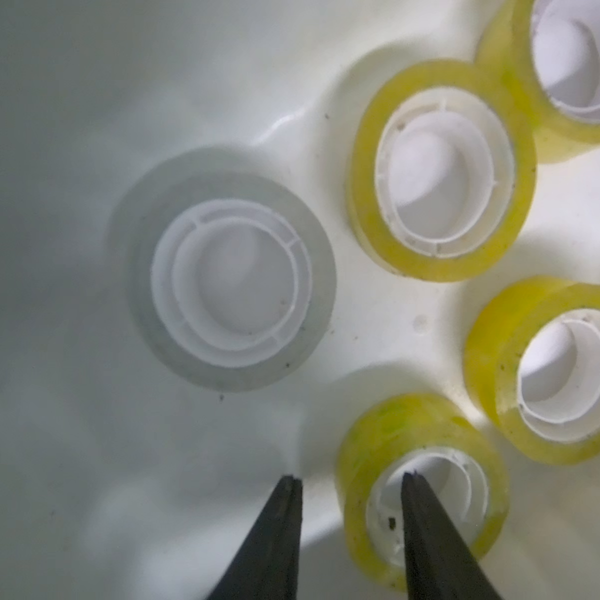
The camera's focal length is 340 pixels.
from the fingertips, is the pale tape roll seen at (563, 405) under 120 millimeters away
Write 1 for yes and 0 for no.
1
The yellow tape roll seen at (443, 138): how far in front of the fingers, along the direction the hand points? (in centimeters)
4.3 centimeters.
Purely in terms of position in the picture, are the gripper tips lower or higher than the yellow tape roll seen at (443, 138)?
In the picture, the gripper tips appear lower than the yellow tape roll seen at (443, 138).
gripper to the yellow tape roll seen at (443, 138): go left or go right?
The yellow tape roll seen at (443, 138)? right.
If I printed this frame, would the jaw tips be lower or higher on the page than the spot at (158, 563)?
In the frame, the jaw tips appear higher than the spot at (158, 563).
